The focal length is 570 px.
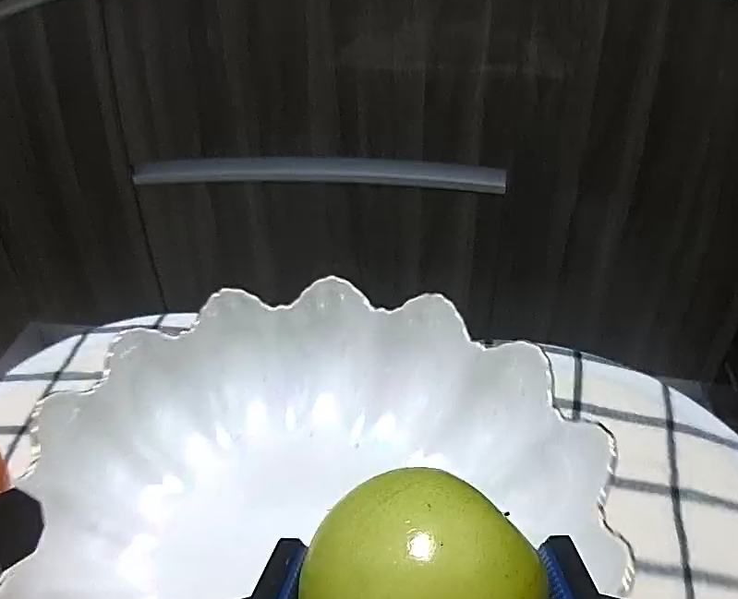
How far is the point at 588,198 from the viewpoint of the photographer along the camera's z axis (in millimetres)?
756

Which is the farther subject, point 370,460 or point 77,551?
point 370,460

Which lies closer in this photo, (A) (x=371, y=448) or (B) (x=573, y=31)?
(A) (x=371, y=448)

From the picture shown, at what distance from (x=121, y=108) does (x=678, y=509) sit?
88.5 centimetres

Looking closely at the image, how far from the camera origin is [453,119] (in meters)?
0.738

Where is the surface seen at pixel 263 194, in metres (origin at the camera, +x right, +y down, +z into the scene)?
(-0.161, -0.163, 0.854)

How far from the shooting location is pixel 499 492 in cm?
26.4

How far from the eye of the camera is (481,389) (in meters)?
0.291

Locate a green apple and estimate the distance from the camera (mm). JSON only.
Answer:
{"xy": [421, 586], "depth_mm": 79}

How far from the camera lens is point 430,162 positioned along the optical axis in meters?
0.780

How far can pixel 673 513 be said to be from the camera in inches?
10.48

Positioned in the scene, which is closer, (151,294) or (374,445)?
(374,445)

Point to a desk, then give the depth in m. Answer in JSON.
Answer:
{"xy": [719, 504], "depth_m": 0.267}

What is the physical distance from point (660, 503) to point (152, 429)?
0.291 m

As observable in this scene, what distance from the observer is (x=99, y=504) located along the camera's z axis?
0.262 m

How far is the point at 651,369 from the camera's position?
0.893 meters

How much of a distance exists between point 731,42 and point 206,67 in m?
0.703

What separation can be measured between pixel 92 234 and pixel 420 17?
672 millimetres

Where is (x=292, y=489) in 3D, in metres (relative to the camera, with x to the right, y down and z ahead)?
(-0.043, 0.101, 0.294)
